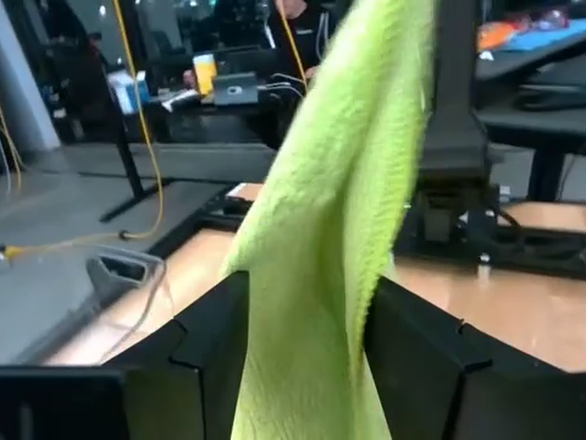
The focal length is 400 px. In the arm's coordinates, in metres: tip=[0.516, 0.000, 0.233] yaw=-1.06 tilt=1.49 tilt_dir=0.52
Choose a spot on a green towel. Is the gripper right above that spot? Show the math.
Green towel: at (335, 232)
Going straight down, the gripper lands at: (307, 292)
Offset right in the image: about 0.009 m
Offset up in the image: about 0.002 m
Image right, in the arm's axes = (cos(yaw), sin(yaw)) = (cos(-1.06), sin(-1.06)) = (0.489, -0.872)
Image up, in the arm's axes = (-sin(yaw), cos(yaw)) = (0.872, 0.489)
Move = offset right * image right + offset up * image up = 0.009 * (0.489, -0.872) + 0.002 * (0.872, 0.489) = (0.006, -0.007) m
New position = tip + move = (0.516, 0.000) + (0.006, -0.007) = (0.522, -0.007) m
Length of the move = sqrt(0.006^2 + (-0.007)^2) = 0.009 m
Lined up (within 0.02 m)? 0.009 < 0.02, so yes
